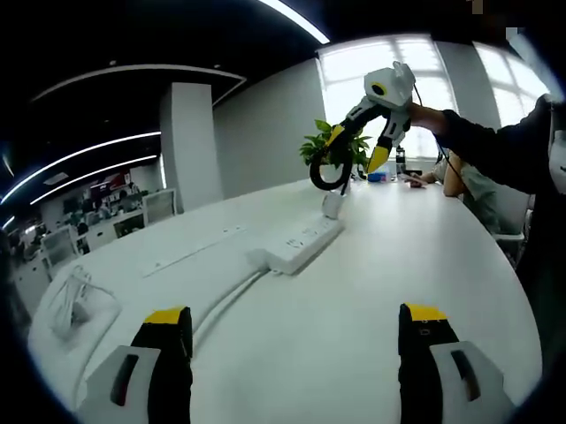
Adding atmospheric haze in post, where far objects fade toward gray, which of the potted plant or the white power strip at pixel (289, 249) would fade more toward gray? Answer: The potted plant.
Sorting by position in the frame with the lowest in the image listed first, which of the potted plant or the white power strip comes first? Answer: The white power strip.
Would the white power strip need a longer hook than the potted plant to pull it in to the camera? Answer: No.
